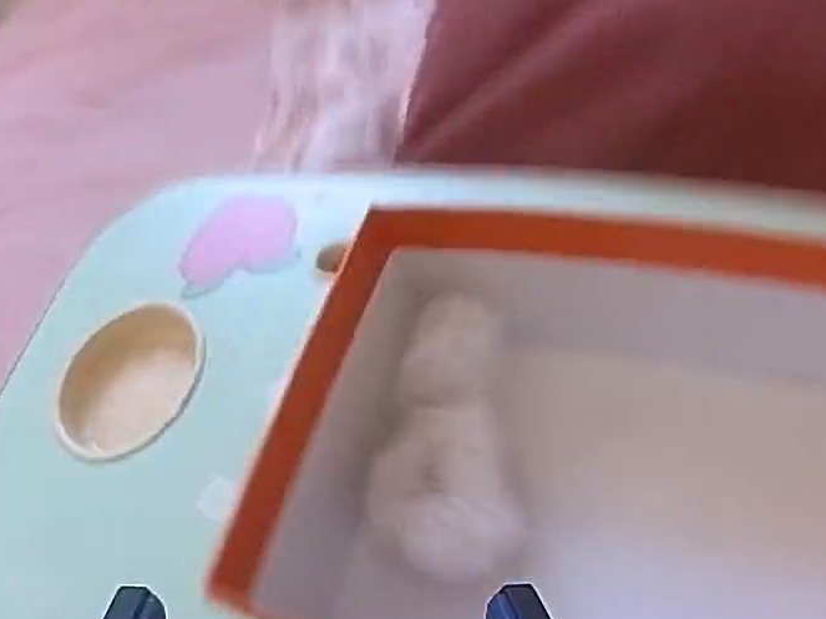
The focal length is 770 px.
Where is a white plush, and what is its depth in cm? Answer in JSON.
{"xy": [437, 485], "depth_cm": 18.9}
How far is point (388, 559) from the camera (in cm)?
20.5
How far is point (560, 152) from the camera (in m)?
0.249
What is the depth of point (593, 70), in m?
0.243
